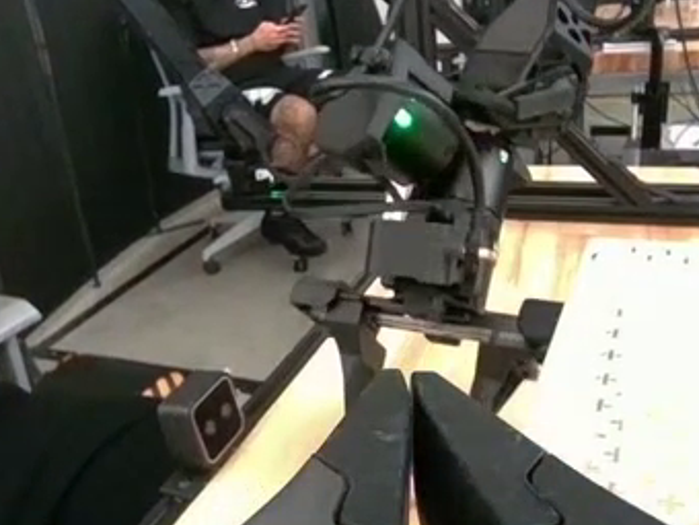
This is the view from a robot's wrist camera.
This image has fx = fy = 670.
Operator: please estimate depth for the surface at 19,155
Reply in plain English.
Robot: I'd estimate 2396 mm.
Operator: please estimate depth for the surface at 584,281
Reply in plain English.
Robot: I'd estimate 305 mm.
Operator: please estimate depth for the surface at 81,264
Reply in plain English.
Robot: I'd estimate 2734 mm.
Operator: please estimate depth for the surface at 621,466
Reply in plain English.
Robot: I'd estimate 197 mm.
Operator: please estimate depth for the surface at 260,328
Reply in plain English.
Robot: I'd estimate 2306 mm.
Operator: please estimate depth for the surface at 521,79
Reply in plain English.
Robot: I'd estimate 402 mm.
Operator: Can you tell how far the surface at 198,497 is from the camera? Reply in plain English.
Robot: 399 mm.
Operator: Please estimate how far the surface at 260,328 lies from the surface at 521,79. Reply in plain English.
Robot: Best guess: 1976 mm.
